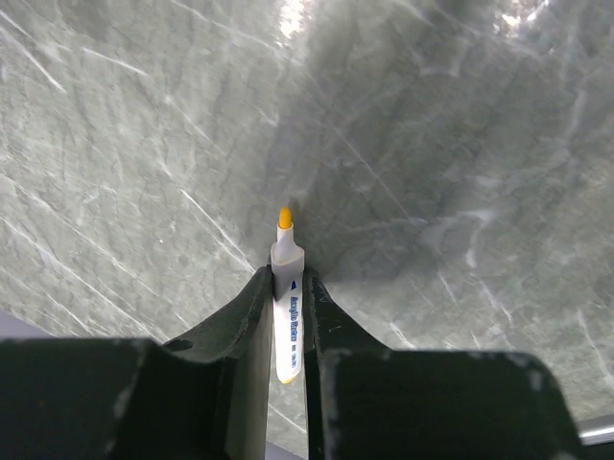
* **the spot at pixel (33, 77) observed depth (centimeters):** 12.2
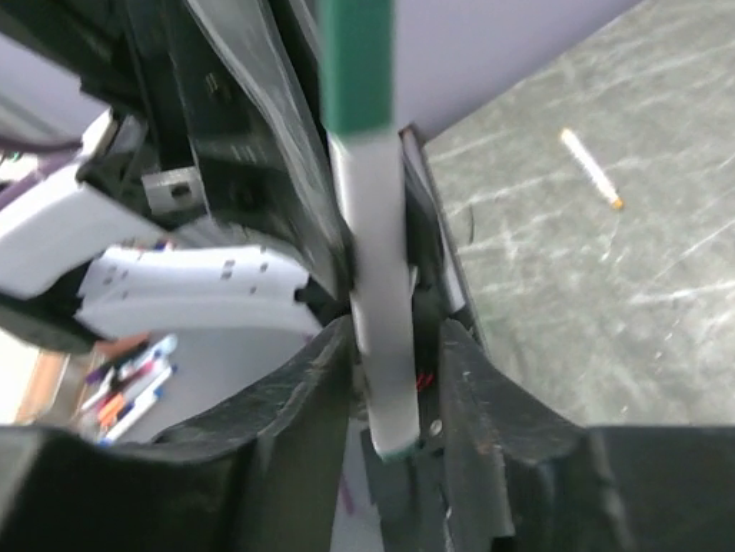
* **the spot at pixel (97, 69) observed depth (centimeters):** 23.9
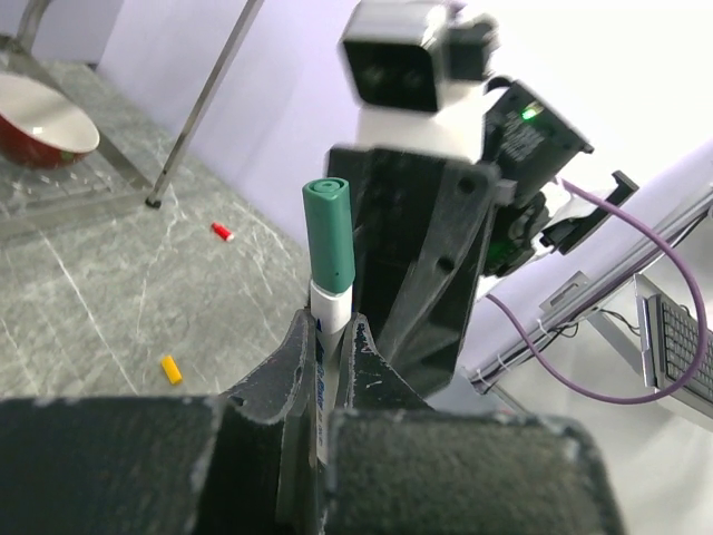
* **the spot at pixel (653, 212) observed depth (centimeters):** 76.4
